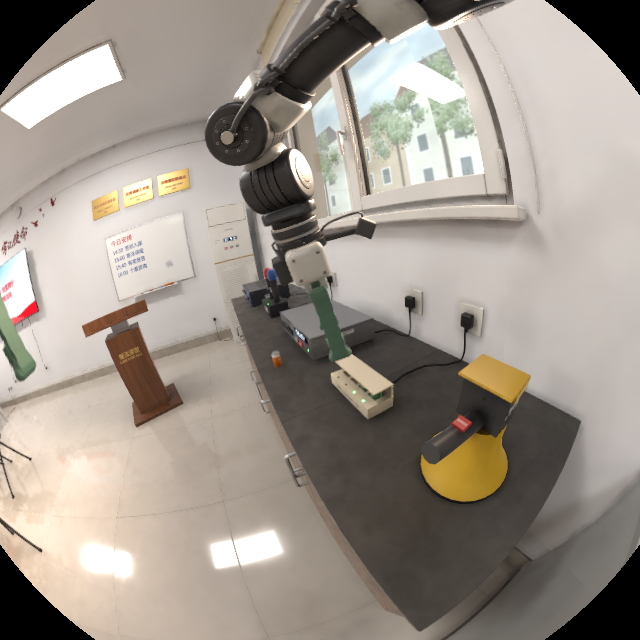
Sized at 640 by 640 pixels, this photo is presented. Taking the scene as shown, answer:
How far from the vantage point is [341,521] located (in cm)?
26.8

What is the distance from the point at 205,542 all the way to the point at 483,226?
166.5 cm

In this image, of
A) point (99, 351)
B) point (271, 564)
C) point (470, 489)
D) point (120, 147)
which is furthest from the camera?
point (99, 351)

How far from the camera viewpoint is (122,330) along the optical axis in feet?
4.888

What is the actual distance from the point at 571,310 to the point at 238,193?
11.013 feet

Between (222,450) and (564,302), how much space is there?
1.798 m

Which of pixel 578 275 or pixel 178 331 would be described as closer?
pixel 578 275

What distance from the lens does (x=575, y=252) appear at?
0.251 m

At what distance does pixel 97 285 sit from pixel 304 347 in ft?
10.875

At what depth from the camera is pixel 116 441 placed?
1303mm

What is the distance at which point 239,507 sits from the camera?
0.922m

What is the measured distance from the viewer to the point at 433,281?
66.0 cm

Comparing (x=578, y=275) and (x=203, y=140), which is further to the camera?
(x=203, y=140)

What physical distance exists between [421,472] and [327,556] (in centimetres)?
84.8

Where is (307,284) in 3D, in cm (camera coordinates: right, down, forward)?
(-1.6, -4.4, 29.1)

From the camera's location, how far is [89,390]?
2.056 metres

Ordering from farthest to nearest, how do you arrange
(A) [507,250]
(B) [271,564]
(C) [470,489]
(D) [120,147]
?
1. (D) [120,147]
2. (B) [271,564]
3. (A) [507,250]
4. (C) [470,489]

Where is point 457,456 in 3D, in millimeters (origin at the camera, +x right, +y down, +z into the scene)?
(208, 206, 272)

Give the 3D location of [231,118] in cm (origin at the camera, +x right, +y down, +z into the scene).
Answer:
(-8.8, -20.1, 16.2)

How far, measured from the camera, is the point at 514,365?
17.84 inches

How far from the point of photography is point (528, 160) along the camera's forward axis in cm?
26.9

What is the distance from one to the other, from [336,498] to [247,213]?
322.8cm
